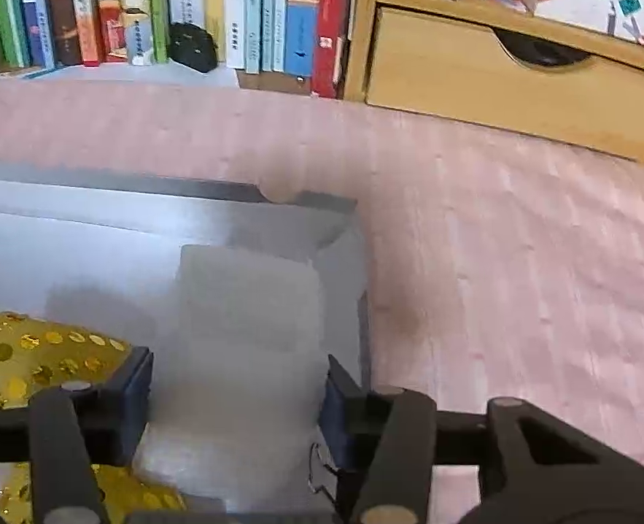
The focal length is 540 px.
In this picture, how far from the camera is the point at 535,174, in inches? 13.4 in.
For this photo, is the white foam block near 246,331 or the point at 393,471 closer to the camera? The point at 393,471.
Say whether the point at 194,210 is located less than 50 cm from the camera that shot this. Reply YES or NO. YES.
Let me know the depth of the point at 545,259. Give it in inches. 11.3 in.
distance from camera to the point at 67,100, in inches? 13.4 in.
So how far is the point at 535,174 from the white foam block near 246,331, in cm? 27.6 cm.
